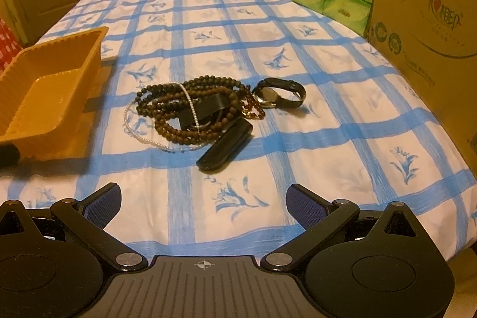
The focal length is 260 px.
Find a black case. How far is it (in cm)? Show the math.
Location: (226, 145)
Opposite edges: (218, 139), (235, 156)
Size in pixels = sqrt((235 - 218)^2 + (156 - 139)^2) = 24 px
Physical size ≈ 2.8 cm
Depth = focal length * physical size / size in pixels = 260 * 2.8 / 24 = 30.3 cm
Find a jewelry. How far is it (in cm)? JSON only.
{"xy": [194, 110], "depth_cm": 31.1}
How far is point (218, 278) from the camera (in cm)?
5.0
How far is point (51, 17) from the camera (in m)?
1.89
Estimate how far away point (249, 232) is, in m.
0.22
